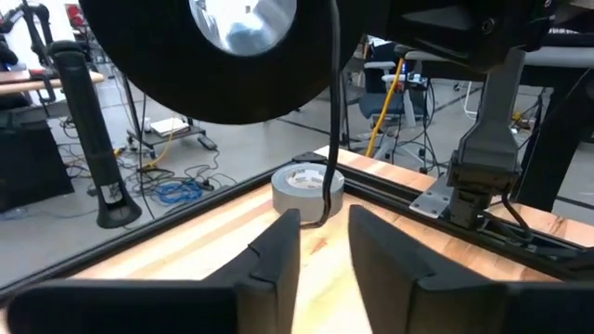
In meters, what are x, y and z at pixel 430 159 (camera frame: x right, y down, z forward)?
(1.055, -0.086, 2.420)

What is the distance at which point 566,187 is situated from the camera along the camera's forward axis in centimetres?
212.4

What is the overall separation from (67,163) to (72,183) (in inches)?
6.55

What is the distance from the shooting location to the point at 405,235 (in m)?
0.080

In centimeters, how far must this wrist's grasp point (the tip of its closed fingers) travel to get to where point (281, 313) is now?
5.1

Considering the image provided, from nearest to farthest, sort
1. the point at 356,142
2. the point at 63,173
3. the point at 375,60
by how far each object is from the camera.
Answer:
the point at 63,173 → the point at 375,60 → the point at 356,142

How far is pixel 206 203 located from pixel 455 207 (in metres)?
0.444

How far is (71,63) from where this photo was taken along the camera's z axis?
1.449 m

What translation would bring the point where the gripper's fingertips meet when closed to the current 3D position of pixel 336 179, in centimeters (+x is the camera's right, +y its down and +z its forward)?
(6.2, 0.0, 47.7)

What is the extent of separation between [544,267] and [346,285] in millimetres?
286

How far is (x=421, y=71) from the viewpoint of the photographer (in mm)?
862

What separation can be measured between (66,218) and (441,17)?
2.395 meters

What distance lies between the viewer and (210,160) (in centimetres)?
264.1

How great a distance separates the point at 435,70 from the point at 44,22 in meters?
2.556

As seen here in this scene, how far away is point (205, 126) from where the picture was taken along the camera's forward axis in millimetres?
3424

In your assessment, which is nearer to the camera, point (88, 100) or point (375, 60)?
point (88, 100)

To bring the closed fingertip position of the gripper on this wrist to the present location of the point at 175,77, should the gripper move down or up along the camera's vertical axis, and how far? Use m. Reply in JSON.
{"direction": "up", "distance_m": 0.042}

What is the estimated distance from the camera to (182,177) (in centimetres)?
234.2

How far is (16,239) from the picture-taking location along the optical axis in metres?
1.716

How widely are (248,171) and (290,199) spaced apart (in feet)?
6.311

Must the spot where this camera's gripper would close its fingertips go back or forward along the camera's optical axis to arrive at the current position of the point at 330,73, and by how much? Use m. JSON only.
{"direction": "back", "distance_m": 0.018}

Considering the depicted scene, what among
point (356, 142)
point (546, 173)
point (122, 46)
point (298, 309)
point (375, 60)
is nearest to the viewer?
point (122, 46)

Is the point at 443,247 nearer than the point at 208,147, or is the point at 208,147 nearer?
the point at 443,247

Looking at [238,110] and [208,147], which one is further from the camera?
[208,147]

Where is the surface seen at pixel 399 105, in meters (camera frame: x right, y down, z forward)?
(0.718, -0.463, 2.153)

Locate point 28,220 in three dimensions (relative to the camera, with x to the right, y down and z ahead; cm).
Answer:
(-171.4, 32.0, 188.0)

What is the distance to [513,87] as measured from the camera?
401 mm
